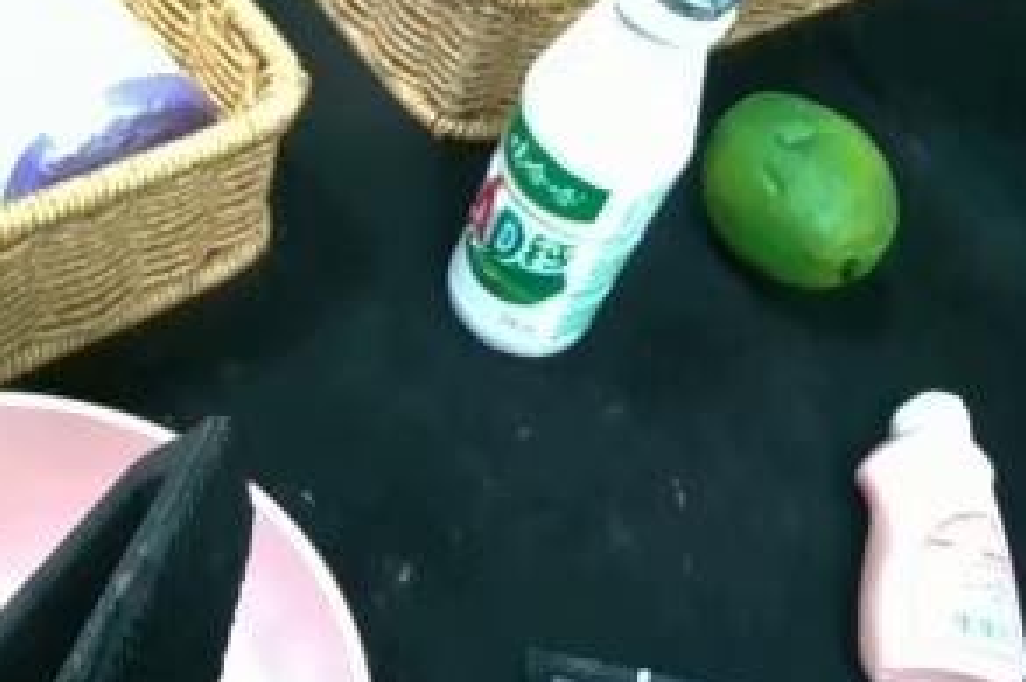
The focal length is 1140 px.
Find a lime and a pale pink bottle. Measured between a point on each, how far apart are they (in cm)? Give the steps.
Lime: at (800, 190), depth: about 40.2 cm
Pale pink bottle: at (940, 620), depth: about 35.4 cm
Gap across the image: about 15.1 cm
Depth gap = 40.2 - 35.4 = 4.8 cm
Straight-line distance = sqrt(gap across the image^2 + depth gap^2) = sqrt(15.1^2 + 4.8^2) = 15.8 cm
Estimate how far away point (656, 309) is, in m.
0.412
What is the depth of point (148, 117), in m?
0.301
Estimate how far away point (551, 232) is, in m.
0.329
